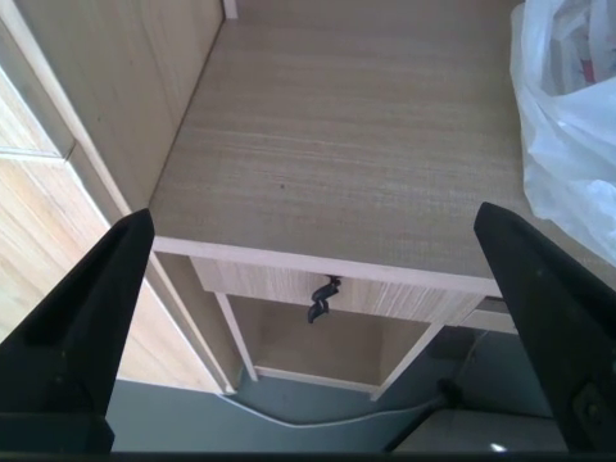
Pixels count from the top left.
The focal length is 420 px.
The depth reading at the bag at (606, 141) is 32.8 centimetres.
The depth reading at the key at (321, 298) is 38.7 centimetres.
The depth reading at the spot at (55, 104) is 23.9 centimetres.
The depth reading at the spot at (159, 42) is 35.3 centimetres.
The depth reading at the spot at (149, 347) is 61.8 centimetres.
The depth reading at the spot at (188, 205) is 37.1 centimetres.
